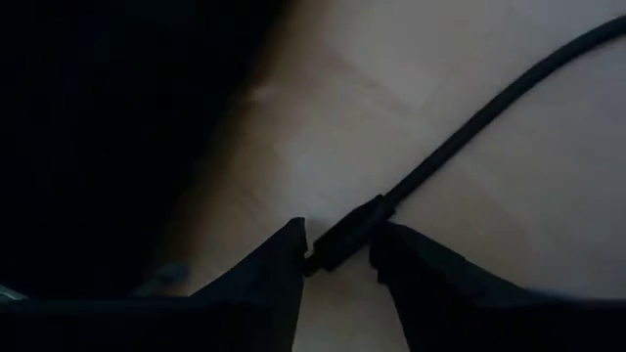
[request] Is the point at (406, 196) in front of the point at (201, 192), as seen from the camera? Yes or no?
[reply] yes
[request] Tell me the distance from the camera to the point at (571, 72). Reply in plain English.
[reply] Roughly 0.085 meters from the viewpoint.
[request] How far does the camera sit from the point at (321, 282)? Reply in plain English.
[reply] I'd estimate 0.101 meters.
[request] How far do you reckon the point at (406, 196) is from the point at (571, 72)? Reply in plain English.
[reply] 0.055 meters or so.
[request] How far is the point at (201, 192) from the point at (321, 282)? Reply in plain English.
[reply] Around 0.055 meters, point to point.
[request] Please estimate how far the point at (165, 272) lies from the point at (249, 241). Reply in plain English.
[reply] Somewhere around 0.038 meters.
[request] Say the depth of the point at (277, 179). Reply in plain English.
[reply] I'd estimate 0.108 meters.
[request] From the viewpoint of this shot, is the point at (165, 272) under 0.2 meters away? Yes or no?
[reply] yes
